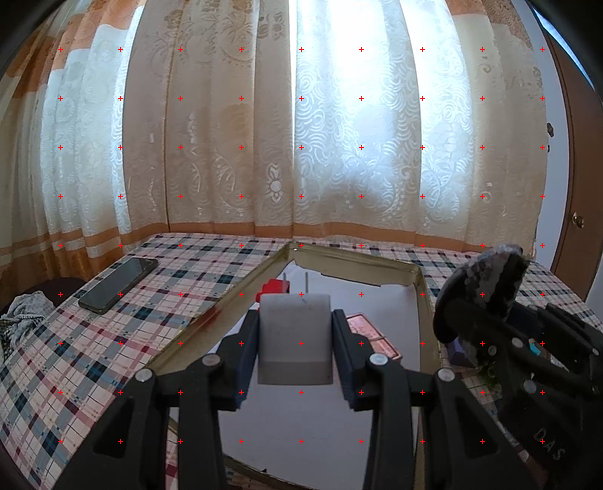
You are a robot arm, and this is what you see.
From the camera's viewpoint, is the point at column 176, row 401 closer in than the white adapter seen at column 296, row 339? yes
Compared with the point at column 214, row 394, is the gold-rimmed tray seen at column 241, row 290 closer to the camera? no
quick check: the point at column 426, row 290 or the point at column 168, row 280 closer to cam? the point at column 426, row 290
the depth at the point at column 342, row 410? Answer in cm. 14.8cm
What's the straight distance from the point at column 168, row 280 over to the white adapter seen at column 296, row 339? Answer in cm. 29.2cm
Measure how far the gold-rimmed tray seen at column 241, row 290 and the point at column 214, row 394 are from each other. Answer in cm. 17.7cm
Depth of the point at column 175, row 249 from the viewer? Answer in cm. 43.0cm
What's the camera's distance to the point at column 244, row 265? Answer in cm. 37.8cm
